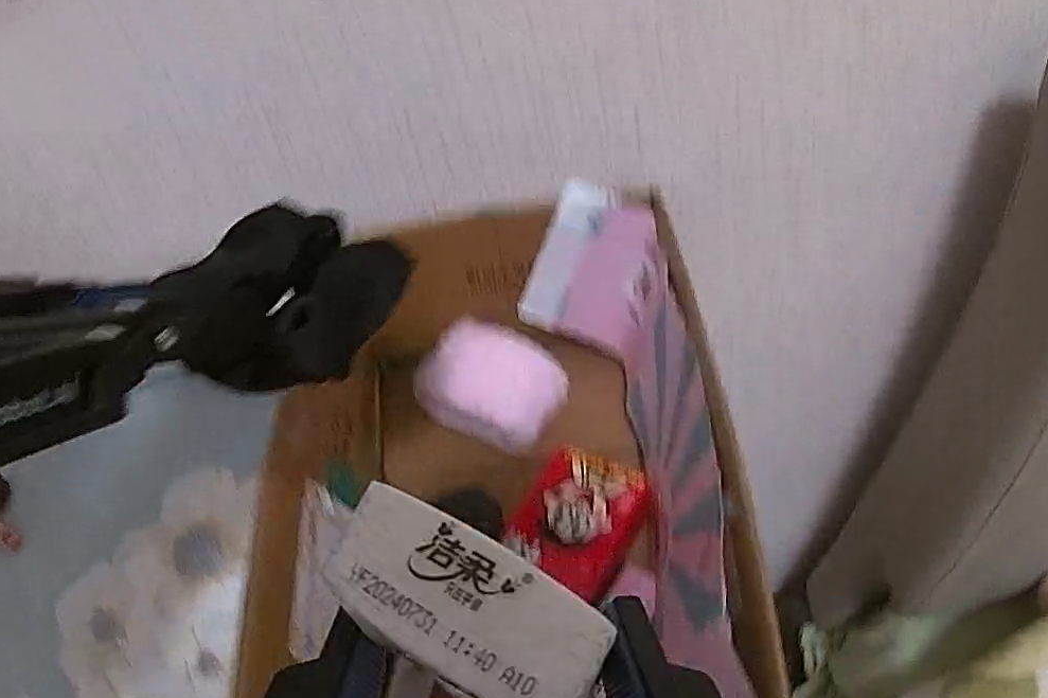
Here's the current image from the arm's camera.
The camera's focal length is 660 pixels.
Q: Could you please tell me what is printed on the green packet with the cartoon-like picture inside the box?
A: The packet is red, not green.
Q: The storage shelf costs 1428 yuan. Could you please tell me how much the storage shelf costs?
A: 1428 yuan
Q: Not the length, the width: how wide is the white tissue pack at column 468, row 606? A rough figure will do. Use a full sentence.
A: Width-wise, the white tissue pack at column 468, row 606 comes in at 2 cm.
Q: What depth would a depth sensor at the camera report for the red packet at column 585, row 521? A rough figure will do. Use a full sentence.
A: The red packet at column 585, row 521 lies at roughly 28 cm from the camera.
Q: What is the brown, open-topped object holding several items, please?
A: A cardboard box
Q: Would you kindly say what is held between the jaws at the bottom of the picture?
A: It is a white pack with Chinese characters and a date code printed on it, which looks like a tissue pack.
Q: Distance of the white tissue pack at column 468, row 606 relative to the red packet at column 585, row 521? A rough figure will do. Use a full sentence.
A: The real-world distance between the red packet at column 585, row 521 and the white tissue pack at column 468, row 606 is approximately 19 cm.
